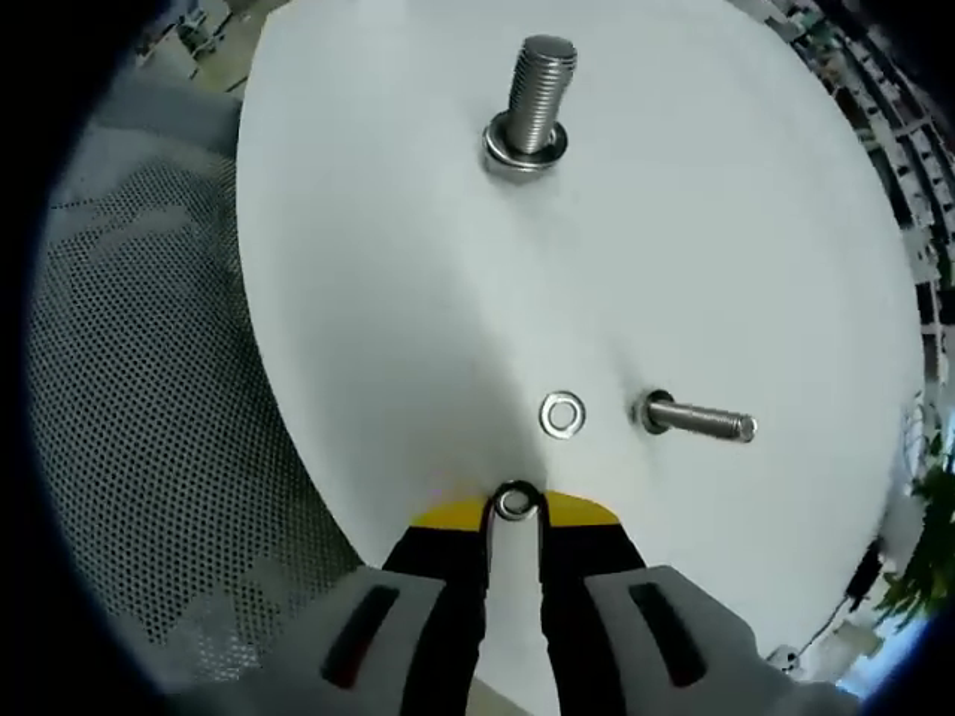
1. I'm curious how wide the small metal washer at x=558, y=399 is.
2.0cm.
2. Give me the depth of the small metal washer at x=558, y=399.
12.7cm.
